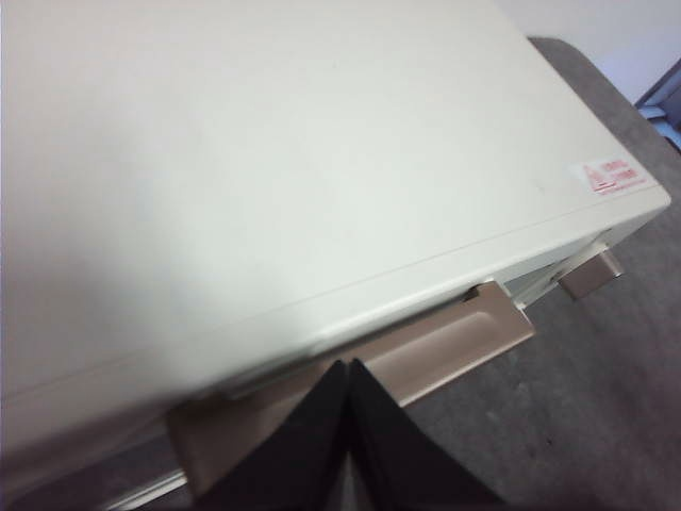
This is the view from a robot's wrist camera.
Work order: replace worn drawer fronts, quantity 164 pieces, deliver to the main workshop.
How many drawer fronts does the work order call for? The work order calls for 164 pieces.
Figure out whether the spot at (447, 352) or the spot at pixel (535, 89) is nearer the camera. The spot at (447, 352)
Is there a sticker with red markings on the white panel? Yes, near its right corner.
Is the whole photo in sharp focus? No, parts of it look soft and blurry, especially toward the bottom left.
Where along the depth axis is the spot at pixel (104, 202), counting from the camera? 5.6 inches
Checking: how far is the spot at pixel (494, 481) from my camera right now? 14.5 inches
does the spot at pixel (232, 413) sit closer to the lens than the spot at pixel (226, 44) does
Return a boolean. True
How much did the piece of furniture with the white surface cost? Can't tell from the photo.
